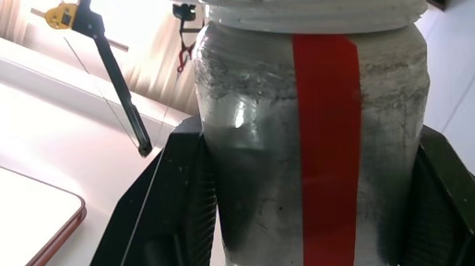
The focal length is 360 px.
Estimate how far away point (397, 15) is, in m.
0.064
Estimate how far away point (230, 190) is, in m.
0.075
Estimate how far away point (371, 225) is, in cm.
7.0
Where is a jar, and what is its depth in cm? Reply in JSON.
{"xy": [311, 53], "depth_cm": 6.1}
